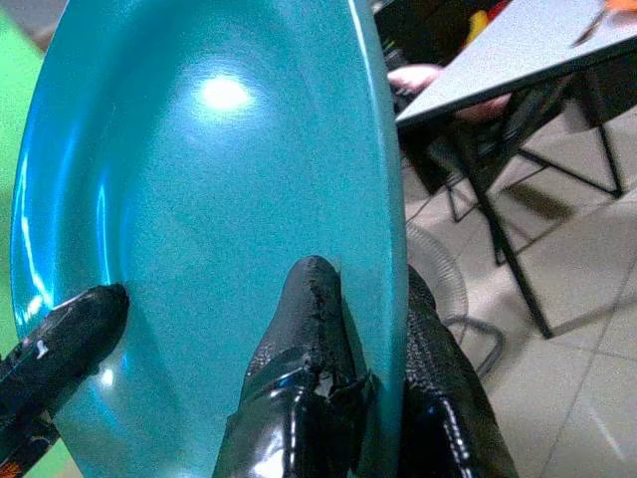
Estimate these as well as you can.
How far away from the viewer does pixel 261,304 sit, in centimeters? It's roughly 11.7 cm from the lens.
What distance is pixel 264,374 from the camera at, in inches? Maybe 2.5 in.
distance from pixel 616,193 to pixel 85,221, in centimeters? About 139.2 cm, straight-line.
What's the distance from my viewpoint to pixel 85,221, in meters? The camera is 0.194 m from pixel 85,221.
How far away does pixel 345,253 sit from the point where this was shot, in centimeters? 8.1 cm from the camera.
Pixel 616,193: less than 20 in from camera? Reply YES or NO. NO
